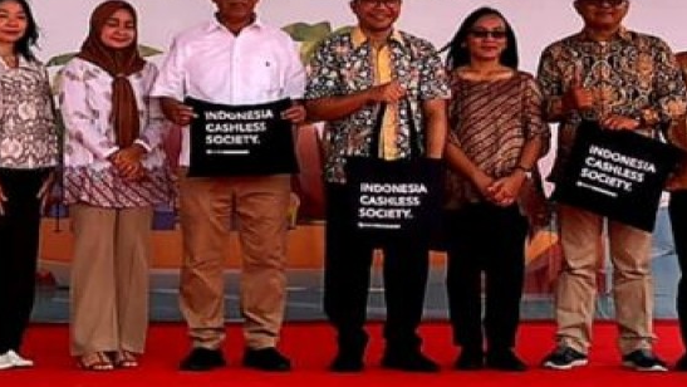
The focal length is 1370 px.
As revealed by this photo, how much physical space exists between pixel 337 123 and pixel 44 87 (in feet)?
3.39

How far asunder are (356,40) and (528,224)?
90cm

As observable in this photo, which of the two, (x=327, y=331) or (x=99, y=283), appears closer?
(x=99, y=283)

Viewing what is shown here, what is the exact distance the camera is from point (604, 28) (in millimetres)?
4887

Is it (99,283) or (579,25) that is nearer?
(99,283)

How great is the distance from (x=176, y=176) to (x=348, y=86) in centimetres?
72

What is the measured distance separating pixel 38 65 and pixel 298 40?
175 cm

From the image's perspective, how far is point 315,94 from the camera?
187 inches

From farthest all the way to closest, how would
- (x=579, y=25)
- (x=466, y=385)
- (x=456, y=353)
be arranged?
(x=579, y=25)
(x=456, y=353)
(x=466, y=385)

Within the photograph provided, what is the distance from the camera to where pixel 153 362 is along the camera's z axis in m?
4.94

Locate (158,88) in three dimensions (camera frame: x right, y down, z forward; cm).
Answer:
(-63, -36, 469)

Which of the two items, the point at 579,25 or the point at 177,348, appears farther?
the point at 579,25

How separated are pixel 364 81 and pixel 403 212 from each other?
47 cm

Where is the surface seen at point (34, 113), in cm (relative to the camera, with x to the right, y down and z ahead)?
(-107, -28, 470)

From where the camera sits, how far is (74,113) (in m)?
4.72

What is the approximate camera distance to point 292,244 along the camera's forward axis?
6.40m

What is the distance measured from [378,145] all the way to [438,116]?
9.3 inches

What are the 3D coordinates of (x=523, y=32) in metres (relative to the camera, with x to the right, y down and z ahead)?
(0.83, -0.75, 6.53)

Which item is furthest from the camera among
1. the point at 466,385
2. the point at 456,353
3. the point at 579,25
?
the point at 579,25

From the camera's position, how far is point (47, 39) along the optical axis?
6146 mm

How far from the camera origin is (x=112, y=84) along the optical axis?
15.5 feet

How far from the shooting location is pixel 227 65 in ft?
15.4

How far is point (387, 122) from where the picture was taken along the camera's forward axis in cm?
470
